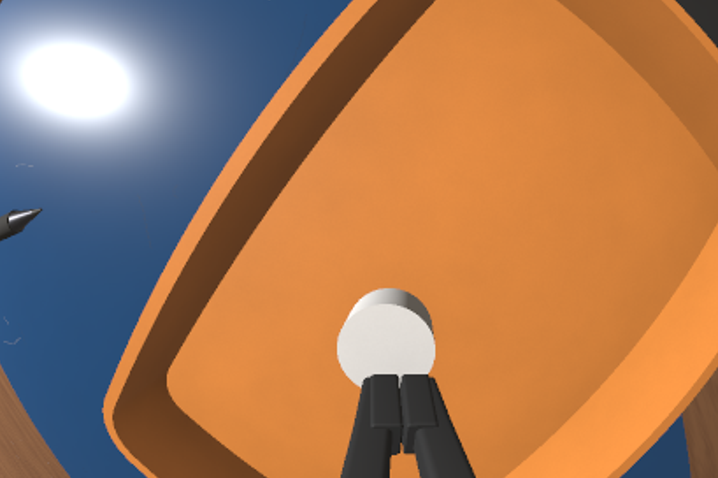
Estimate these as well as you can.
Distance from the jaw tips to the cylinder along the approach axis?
About 1.0cm
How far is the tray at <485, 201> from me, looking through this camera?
About 12.3cm
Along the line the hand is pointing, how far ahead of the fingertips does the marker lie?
About 5.2cm
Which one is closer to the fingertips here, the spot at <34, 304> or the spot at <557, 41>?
The spot at <557, 41>
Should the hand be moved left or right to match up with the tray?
Right
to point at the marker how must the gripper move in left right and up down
21.8cm to the left, 3.8cm up
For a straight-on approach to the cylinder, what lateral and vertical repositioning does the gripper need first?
0.4cm to the left, 1.3cm up
